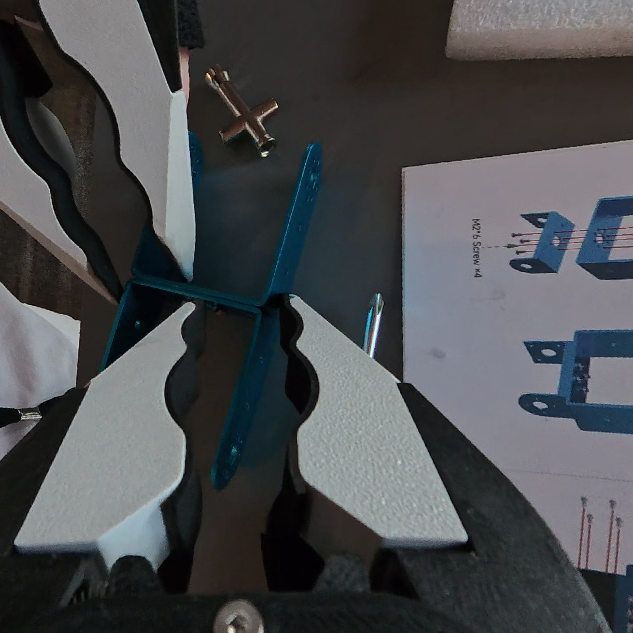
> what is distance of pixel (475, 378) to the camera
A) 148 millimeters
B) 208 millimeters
A) 148 millimeters
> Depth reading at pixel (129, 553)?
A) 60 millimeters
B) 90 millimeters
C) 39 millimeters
A) 60 millimeters
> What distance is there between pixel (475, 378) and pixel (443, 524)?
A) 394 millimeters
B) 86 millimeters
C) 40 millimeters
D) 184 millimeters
B) 86 millimeters
